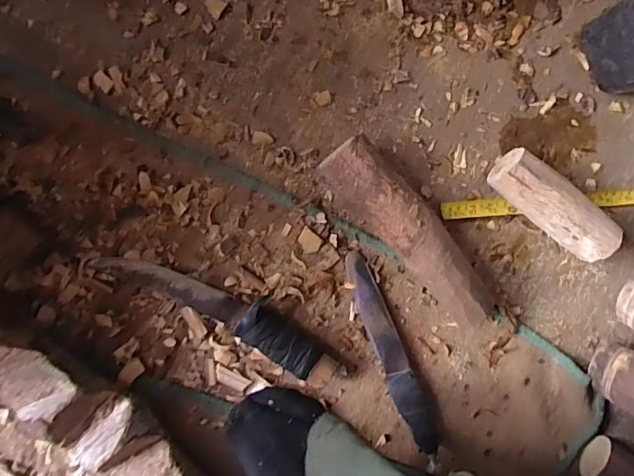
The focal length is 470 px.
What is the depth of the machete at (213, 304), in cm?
54.8
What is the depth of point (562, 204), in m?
0.53
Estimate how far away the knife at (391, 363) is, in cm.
57.2
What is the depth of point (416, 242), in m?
0.52
